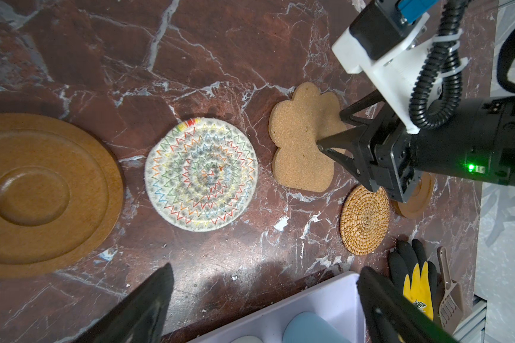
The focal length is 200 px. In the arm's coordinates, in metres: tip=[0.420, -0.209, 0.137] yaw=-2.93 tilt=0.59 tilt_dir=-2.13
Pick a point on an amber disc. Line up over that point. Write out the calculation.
Amber disc: pixel (53, 194)
Spot straight below the gripper: (211, 212)
Offset right in the image ≈ -0.117 m
Offset up in the image ≈ 0.028 m
Image right, in the arm's axes = (cos(yaw), sin(yaw)) = (cos(-2.93), sin(-2.93)) = (-0.978, -0.210)
Image up, in the arm's axes = (-sin(yaw), cos(yaw)) = (0.210, -0.978)
Move = offset right · image right + offset up · image up = -0.117 · (-0.978, -0.210) + 0.028 · (0.210, -0.978) = (0.120, -0.003) m
Goal = tip + move = (0.420, -0.209) + (0.120, -0.003) = (0.540, -0.212) m
Length of the move = √(0.120² + (-0.003)²) = 0.120 m
Lined up already (within 0.02 m)? 0.120 ≥ 0.02, so no
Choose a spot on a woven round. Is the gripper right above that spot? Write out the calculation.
Woven round: pixel (201, 169)
Spot straight below the gripper: (211, 212)
Offset right in the image ≈ -0.010 m
Offset up in the image ≈ 0.041 m
Image right, in the arm's axes = (cos(yaw), sin(yaw)) = (cos(-2.93), sin(-2.93)) = (-0.978, -0.210)
Image up, in the arm's axes = (-sin(yaw), cos(yaw)) = (0.210, -0.978)
Move = offset right · image right + offset up · image up = -0.010 · (-0.978, -0.210) + 0.041 · (0.210, -0.978) = (0.018, -0.038) m
Goal = tip + move = (0.420, -0.209) + (0.018, -0.038) = (0.438, -0.247) m
Length of the move = √(0.018² + (-0.038)²) = 0.042 m
Lined up (within 0.02 m)? 0.042 ≥ 0.02, so no
